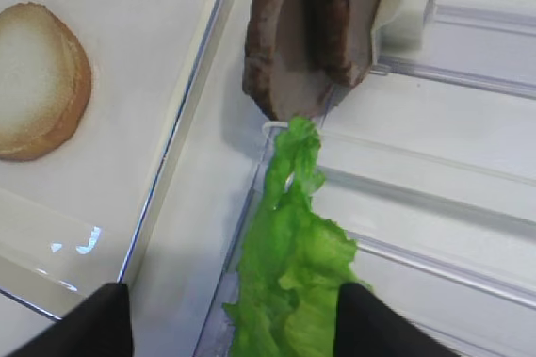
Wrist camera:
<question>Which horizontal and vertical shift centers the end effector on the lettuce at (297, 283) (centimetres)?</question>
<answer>The offset is 1.9cm to the right and 0.2cm up.</answer>
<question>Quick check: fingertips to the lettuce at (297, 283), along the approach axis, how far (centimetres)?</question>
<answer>Approximately 2.5cm.</answer>
